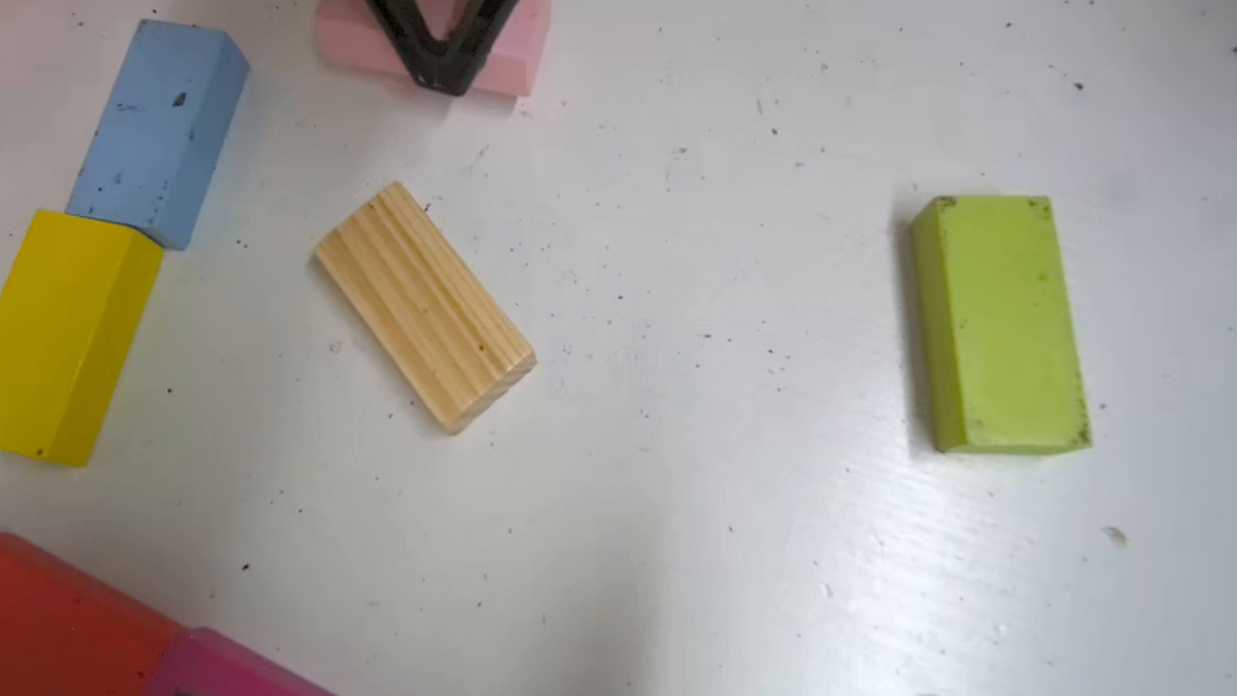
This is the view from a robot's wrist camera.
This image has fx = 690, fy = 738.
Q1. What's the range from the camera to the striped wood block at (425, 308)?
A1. around 17.5 cm

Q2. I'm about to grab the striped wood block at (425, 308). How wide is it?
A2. around 2.9 cm

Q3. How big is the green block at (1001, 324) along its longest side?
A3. around 6.0 cm

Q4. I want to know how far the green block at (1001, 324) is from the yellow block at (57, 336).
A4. around 23.7 cm

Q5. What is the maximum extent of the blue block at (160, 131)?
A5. around 5.9 cm

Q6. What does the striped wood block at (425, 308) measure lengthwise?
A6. around 6.1 cm

